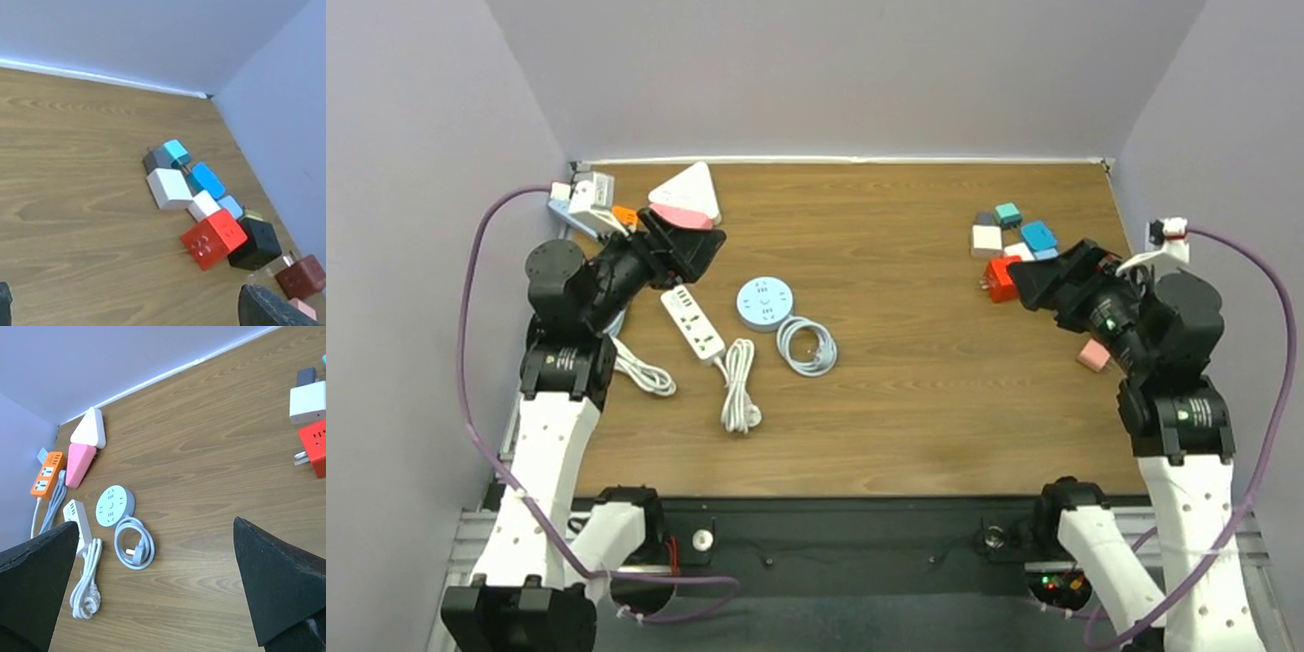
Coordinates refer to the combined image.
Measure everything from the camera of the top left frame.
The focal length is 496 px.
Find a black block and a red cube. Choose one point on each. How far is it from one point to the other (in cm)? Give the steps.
Black block: pixel (255, 242), depth ≈ 72.5 cm
Red cube: pixel (214, 239), depth ≈ 68.4 cm
Offset across the image ≈ 6.7 cm
Depth offset = 72.5 - 68.4 = 4.1 cm
Total distance = √(offset across the image² + depth offset²) = √(6.7² + 4.1²) = 7.9 cm
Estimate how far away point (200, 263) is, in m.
0.71
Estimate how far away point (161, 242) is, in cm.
68.9
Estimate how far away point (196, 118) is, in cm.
93.8
